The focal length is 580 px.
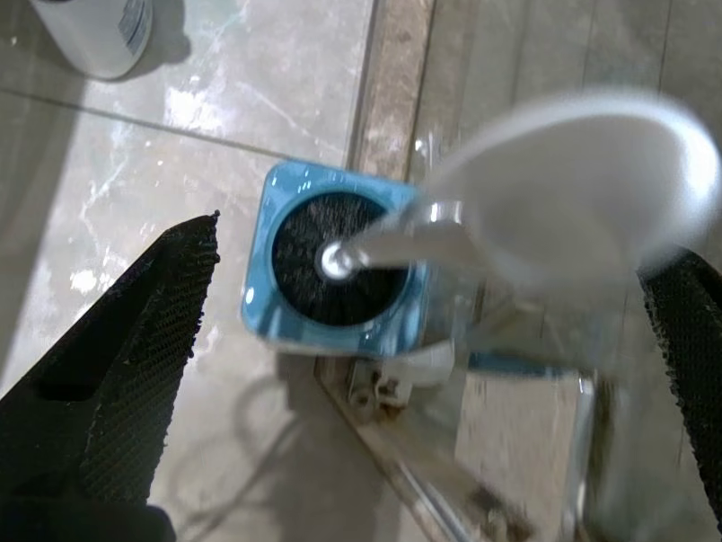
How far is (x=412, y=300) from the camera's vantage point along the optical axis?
13.23 inches

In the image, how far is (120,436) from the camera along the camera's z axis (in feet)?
0.27

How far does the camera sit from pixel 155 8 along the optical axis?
483 mm

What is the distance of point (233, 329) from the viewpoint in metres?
0.49

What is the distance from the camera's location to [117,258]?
466 millimetres

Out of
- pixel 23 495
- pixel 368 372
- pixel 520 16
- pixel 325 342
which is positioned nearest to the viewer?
pixel 23 495

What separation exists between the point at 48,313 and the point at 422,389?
0.987ft

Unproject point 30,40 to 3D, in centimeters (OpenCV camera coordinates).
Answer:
(-26.2, -18.2, 46.0)

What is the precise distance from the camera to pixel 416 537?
51.5cm

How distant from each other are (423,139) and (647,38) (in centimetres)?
28.0

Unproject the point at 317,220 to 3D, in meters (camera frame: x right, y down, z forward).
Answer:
(-0.025, -0.030, 0.337)

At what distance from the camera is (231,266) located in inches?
19.03

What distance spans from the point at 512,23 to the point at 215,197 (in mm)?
314

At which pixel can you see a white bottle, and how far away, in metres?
(93, 4), 0.361 metres

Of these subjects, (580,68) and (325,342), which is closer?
(325,342)

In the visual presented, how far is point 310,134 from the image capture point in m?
0.51

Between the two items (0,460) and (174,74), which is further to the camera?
(174,74)

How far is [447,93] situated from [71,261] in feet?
1.09
